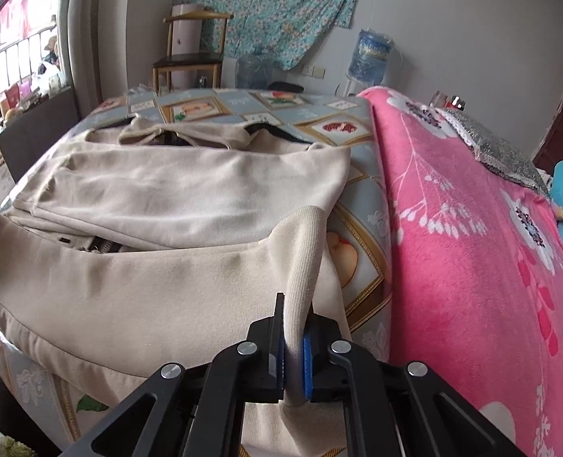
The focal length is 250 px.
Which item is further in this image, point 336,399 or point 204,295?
point 204,295

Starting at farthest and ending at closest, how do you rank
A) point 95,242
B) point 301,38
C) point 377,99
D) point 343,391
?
1. point 301,38
2. point 377,99
3. point 95,242
4. point 343,391

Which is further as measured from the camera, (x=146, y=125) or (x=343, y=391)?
(x=146, y=125)

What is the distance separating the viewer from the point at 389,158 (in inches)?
15.46

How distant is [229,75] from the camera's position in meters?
1.656

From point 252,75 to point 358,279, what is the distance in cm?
177.0

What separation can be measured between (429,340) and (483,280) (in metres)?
0.108

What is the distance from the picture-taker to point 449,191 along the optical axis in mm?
320

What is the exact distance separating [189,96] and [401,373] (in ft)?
2.051

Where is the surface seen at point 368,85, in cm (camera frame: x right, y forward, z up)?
(58.8, 142.8, 99.5)

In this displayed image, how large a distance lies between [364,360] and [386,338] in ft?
0.458

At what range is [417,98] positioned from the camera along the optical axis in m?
1.590

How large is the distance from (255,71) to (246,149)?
5.131ft

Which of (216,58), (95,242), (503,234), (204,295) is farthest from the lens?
(216,58)

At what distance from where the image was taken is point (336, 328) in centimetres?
9.1

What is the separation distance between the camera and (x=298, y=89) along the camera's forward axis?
153.9cm

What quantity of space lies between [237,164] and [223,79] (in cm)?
182.7

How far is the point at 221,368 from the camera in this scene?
0.214 feet

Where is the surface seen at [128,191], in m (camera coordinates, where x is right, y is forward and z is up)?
(-0.173, 0.241, 0.044)

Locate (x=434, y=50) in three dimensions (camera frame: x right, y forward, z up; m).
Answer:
(1.149, 1.258, 1.403)

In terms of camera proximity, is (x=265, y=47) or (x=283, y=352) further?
(x=265, y=47)

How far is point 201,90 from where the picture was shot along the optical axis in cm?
53.3

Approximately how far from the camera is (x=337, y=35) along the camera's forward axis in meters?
1.384
